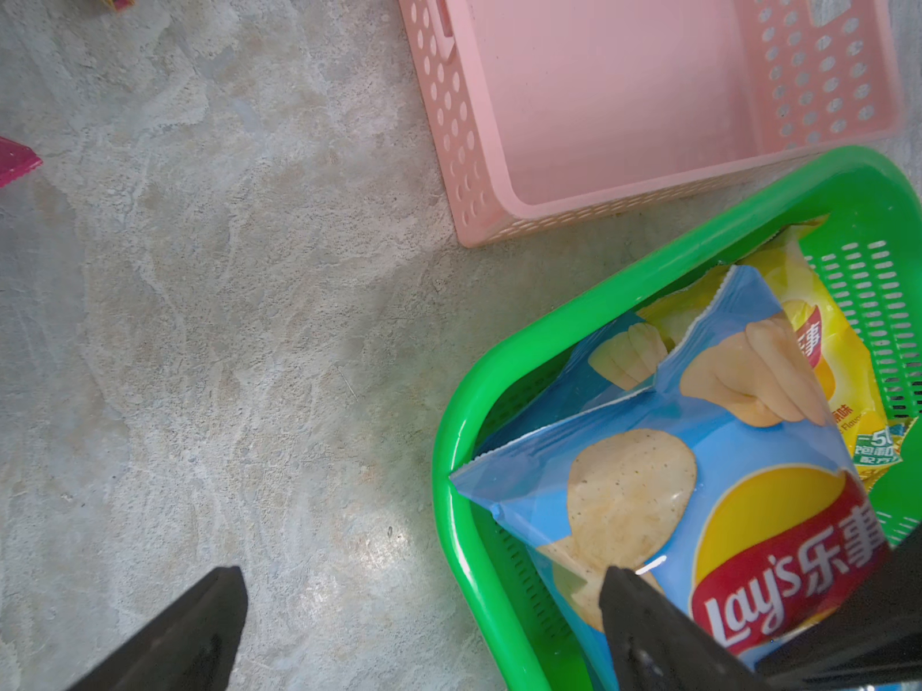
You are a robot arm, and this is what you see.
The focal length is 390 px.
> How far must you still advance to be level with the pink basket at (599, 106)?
280 millimetres
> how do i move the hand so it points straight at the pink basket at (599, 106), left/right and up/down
131 millimetres to the right, 115 millimetres up
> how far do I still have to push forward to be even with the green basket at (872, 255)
209 millimetres
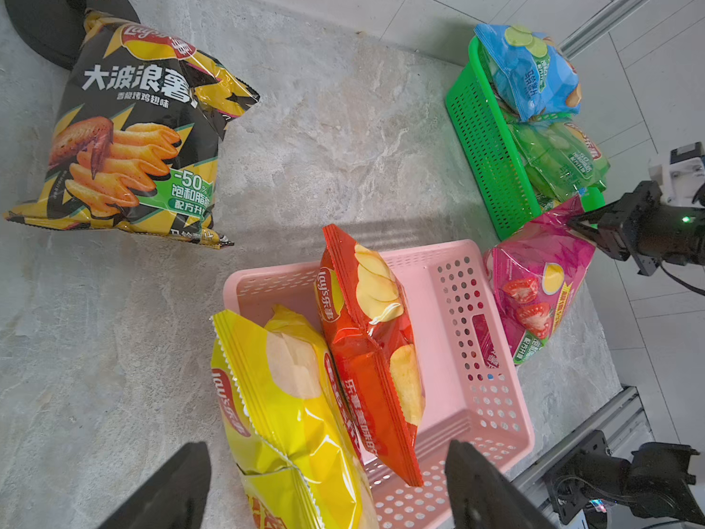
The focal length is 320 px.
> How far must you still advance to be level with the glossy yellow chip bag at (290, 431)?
46 millimetres
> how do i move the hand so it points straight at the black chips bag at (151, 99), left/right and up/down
145 millimetres to the left, 89 millimetres up
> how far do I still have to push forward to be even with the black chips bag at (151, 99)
229 millimetres
